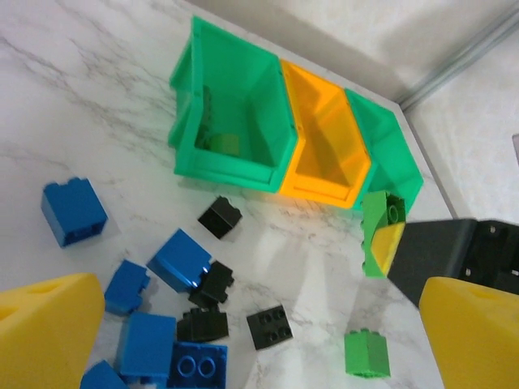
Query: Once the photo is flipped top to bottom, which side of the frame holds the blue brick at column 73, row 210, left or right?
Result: Left
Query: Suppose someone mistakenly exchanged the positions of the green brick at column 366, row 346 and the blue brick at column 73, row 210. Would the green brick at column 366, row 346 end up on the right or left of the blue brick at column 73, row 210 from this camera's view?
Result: Left
